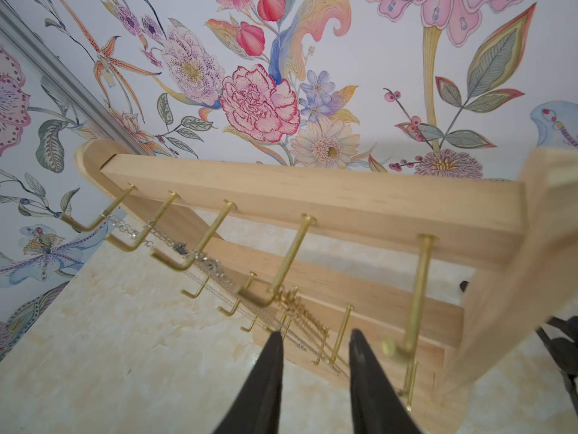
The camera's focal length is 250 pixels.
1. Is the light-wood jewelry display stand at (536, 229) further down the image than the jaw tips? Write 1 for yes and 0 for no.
0
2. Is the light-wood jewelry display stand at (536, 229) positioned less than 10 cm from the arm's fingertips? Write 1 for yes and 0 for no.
1
